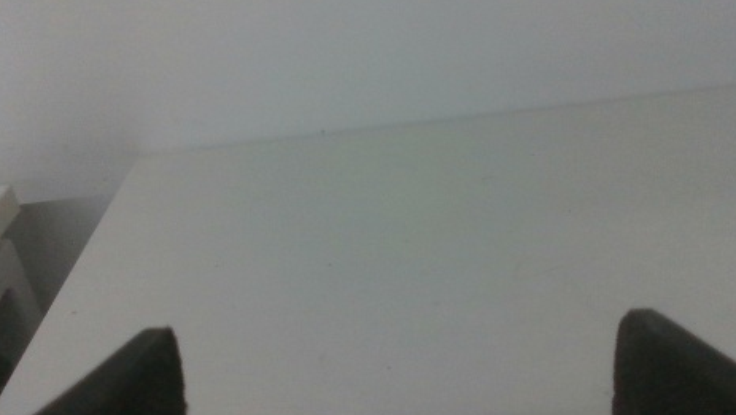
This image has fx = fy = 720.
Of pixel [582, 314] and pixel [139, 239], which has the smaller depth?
pixel [582, 314]
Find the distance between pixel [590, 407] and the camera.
~33.4cm
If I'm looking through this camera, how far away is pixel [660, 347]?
~10.0cm
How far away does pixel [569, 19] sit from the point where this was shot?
~59.7cm
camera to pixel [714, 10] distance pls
~59.1cm
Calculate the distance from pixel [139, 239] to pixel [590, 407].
~34.6cm
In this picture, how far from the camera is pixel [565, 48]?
~61.0cm
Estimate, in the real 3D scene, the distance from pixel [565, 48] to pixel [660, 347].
~54.8cm
